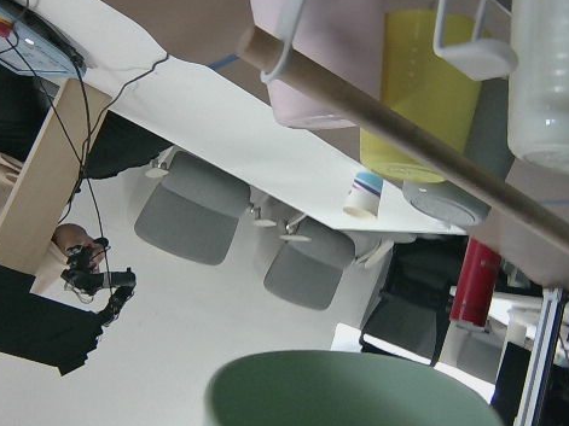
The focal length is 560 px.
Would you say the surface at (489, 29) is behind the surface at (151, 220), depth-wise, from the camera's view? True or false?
False

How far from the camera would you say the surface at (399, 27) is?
12.0 inches

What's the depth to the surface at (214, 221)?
103.7 inches

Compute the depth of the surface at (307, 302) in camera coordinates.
113.5 inches

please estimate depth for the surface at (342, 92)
9.1 inches

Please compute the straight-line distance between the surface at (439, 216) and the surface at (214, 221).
90.0 inches

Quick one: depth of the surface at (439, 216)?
15.3 inches

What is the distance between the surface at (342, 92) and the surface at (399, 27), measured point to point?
3.9 inches

